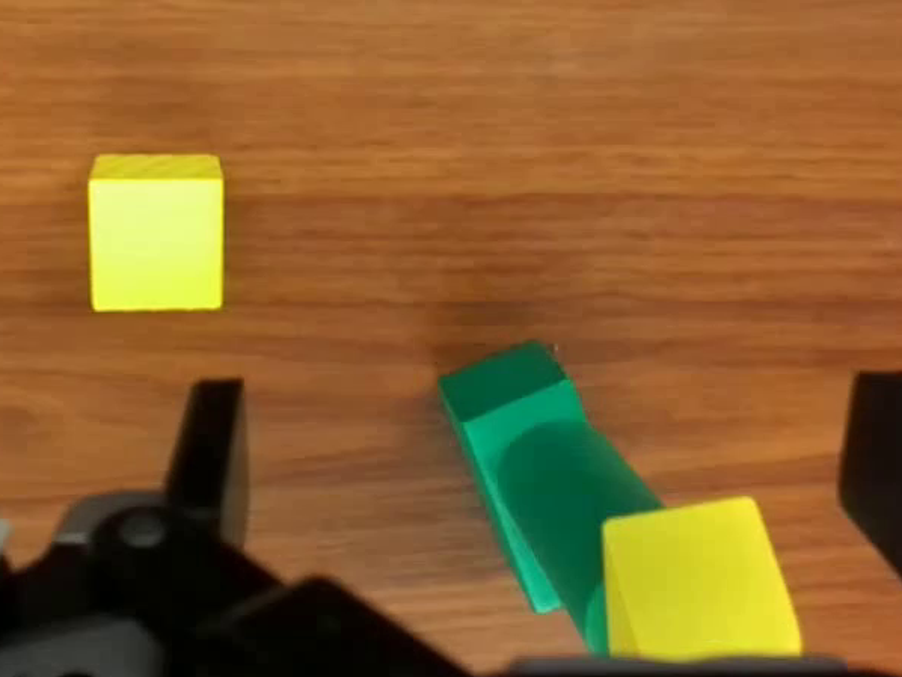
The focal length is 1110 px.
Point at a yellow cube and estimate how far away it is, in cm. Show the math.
Pixel: (154, 189)
Edge pixels: (155, 156), (155, 309)
Size in pixels = 309 - 156 = 153 px
Physical size: about 3.5 cm
Depth = focal length * physical size / size in pixels = 1110 * 3.5 / 153 = 25.4 cm
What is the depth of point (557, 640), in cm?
32.7
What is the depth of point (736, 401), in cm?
31.1
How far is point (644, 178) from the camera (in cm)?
28.7
